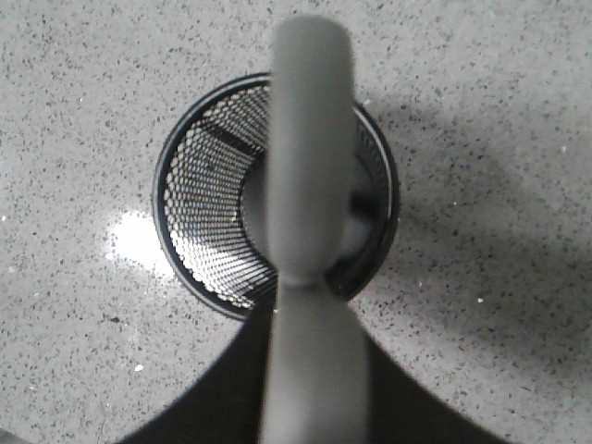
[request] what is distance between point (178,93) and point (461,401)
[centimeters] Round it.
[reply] 23 cm
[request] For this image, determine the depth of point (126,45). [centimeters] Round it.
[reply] 28 cm
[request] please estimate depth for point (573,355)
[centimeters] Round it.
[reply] 23 cm
